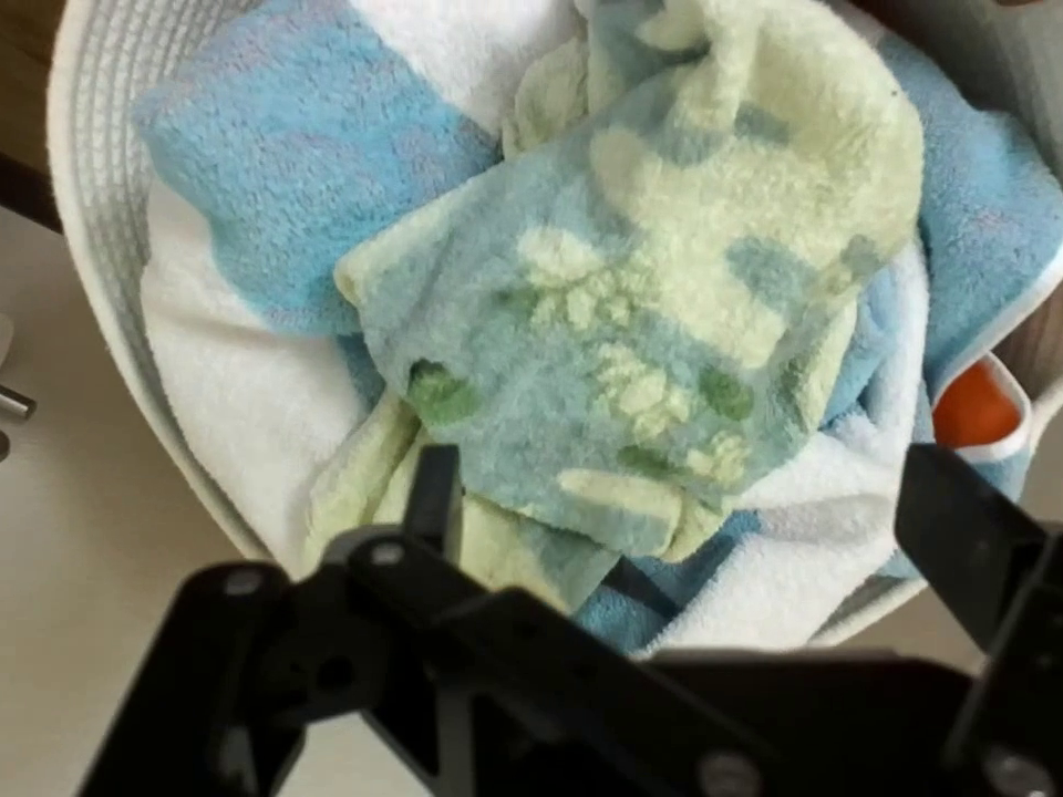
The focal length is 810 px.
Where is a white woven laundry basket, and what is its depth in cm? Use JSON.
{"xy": [82, 211], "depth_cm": 32.1}
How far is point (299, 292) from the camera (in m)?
0.26
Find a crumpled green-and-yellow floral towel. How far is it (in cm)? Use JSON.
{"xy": [586, 299], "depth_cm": 22.4}
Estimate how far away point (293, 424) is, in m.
0.28
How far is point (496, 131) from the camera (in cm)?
25.8
